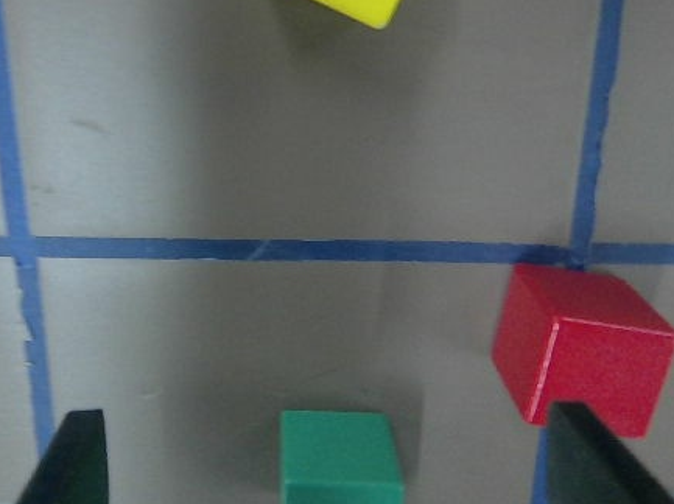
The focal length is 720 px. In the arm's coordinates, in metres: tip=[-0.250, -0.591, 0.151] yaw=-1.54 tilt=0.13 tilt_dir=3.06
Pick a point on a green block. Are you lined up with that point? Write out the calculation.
Green block: at (341, 478)
Spot straight below the gripper: (300, 210)
Offset right in the image ≈ 0.015 m
Offset up in the image ≈ -0.103 m
Image right, in the arm's axes = (cos(yaw), sin(yaw)) = (cos(-1.54), sin(-1.54)) = (0.031, -1.000)
Image up, in the arm's axes = (-sin(yaw), cos(yaw)) = (1.000, 0.031)
Move = offset right × image right + offset up × image up = 0.015 × (0.031, -1.000) + (-0.103) × (1.000, 0.031) = (-0.103, -0.018) m
Goal = tip + move = (-0.250, -0.591) + (-0.103, -0.018) = (-0.353, -0.609) m
Length of the move = √((-0.103)² + (-0.018)²) = 0.105 m
Lined up (within 0.02 m)? 0.105 ≥ 0.02, so no
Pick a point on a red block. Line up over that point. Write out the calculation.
Red block: at (579, 338)
Spot straight below the gripper: (300, 210)
Offset right in the image ≈ 0.104 m
Offset up in the image ≈ -0.038 m
Image right, in the arm's axes = (cos(yaw), sin(yaw)) = (cos(-1.54), sin(-1.54)) = (0.031, -1.000)
Image up, in the arm's axes = (-sin(yaw), cos(yaw)) = (1.000, 0.031)
Move = offset right × image right + offset up × image up = 0.104 × (0.031, -1.000) + (-0.038) × (1.000, 0.031) = (-0.035, -0.105) m
Goal = tip + move = (-0.250, -0.591) + (-0.035, -0.105) = (-0.285, -0.696) m
Length of the move = √((-0.035)² + (-0.105)²) = 0.111 m
Lined up to begin with (within 0.02 m)? 0.111 ≥ 0.02, so no
